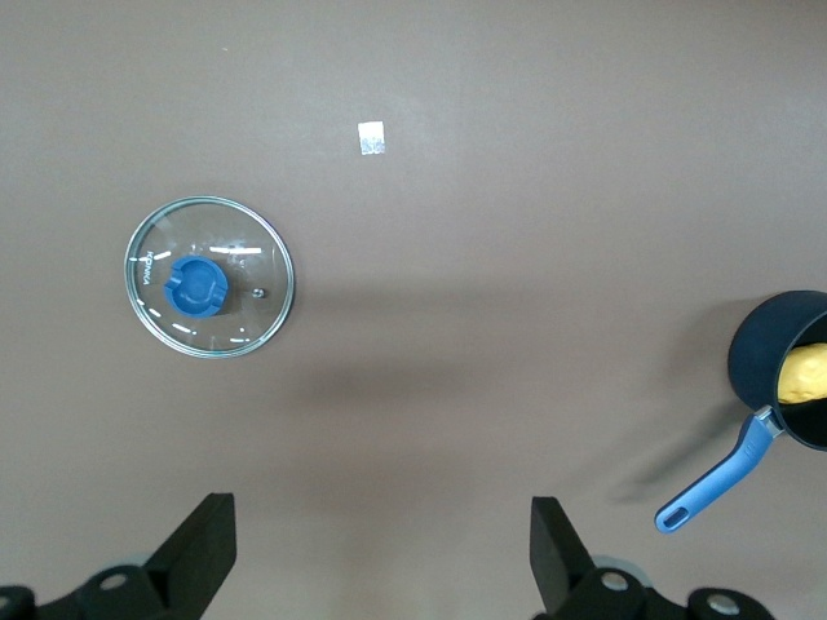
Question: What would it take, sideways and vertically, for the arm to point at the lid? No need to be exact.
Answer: 201 millimeters to the left, 80 millimeters up.

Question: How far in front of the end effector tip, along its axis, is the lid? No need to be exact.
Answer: Roughly 347 millimeters.

